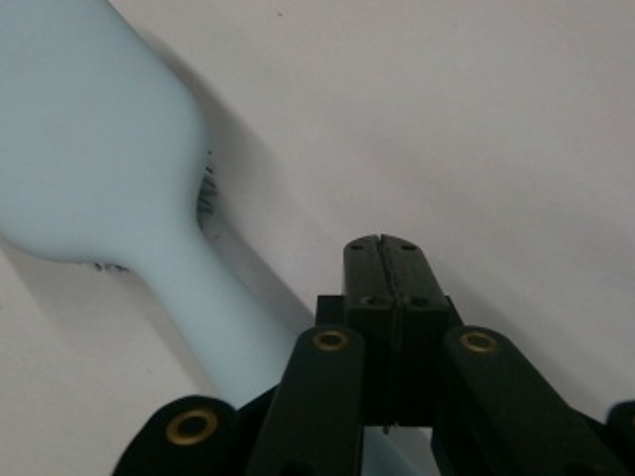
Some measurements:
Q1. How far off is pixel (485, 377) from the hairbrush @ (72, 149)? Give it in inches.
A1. 5.1 inches.

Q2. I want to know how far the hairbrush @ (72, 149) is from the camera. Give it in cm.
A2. 13.1 centimeters.

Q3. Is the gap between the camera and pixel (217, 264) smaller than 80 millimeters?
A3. No.

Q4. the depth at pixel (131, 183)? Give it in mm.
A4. 130 millimeters.

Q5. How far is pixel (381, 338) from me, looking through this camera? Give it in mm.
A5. 73 millimeters.

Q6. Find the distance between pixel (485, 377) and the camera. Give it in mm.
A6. 57 millimeters.

